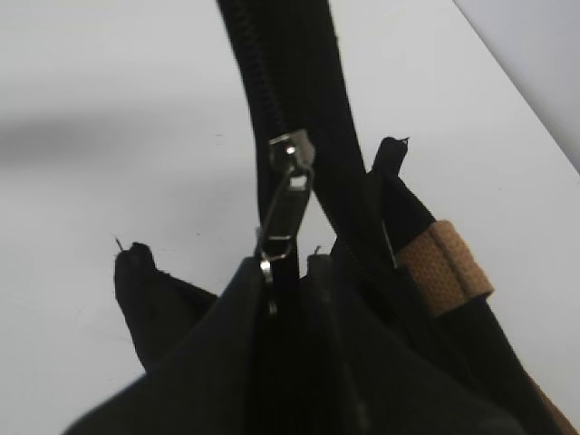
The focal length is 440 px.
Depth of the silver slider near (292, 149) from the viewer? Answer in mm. Around 97 millimetres.
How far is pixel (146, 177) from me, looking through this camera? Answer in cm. Around 36.7 centimetres.
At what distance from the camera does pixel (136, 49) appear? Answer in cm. Around 44.8 centimetres.
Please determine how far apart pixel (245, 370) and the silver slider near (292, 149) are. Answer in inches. Around 1.8 inches.
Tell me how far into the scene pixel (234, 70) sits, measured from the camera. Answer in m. Around 0.439 metres.
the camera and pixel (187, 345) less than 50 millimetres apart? No.
